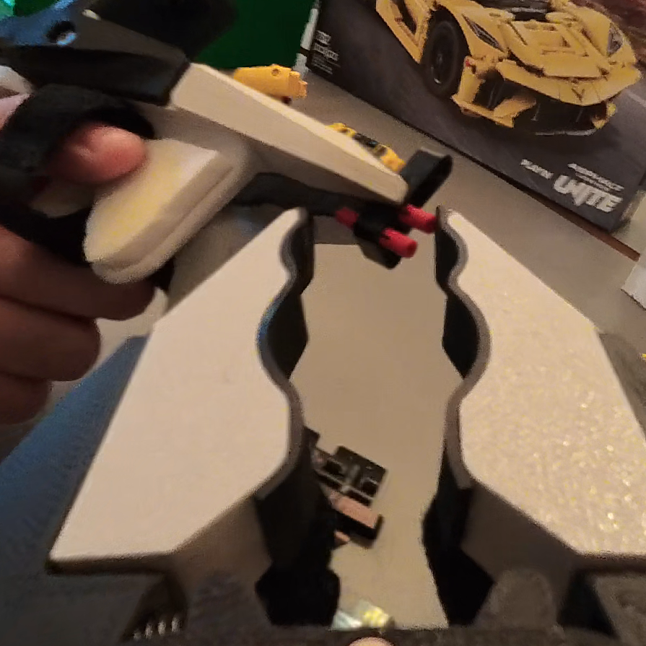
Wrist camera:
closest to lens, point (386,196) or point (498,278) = point (498,278)
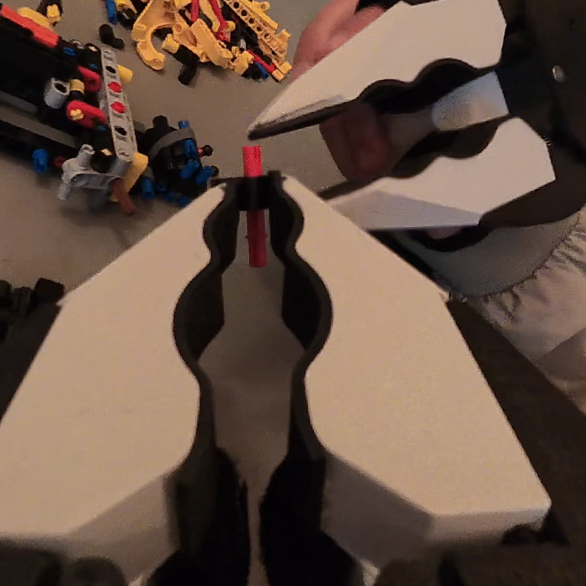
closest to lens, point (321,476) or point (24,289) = point (321,476)
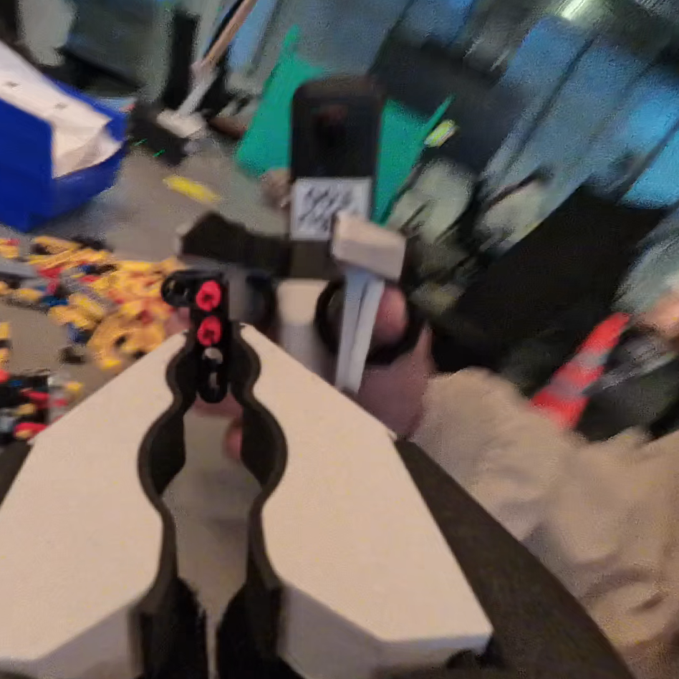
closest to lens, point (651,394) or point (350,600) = point (350,600)
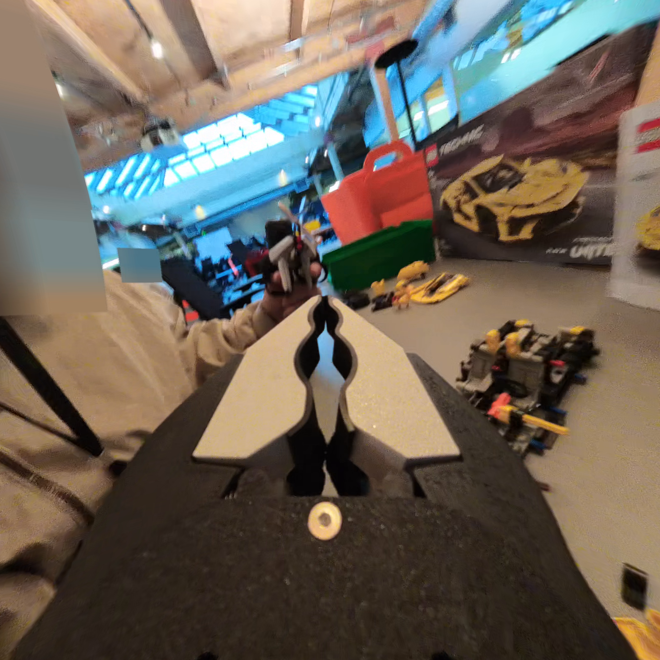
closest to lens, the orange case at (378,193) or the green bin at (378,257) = green bin
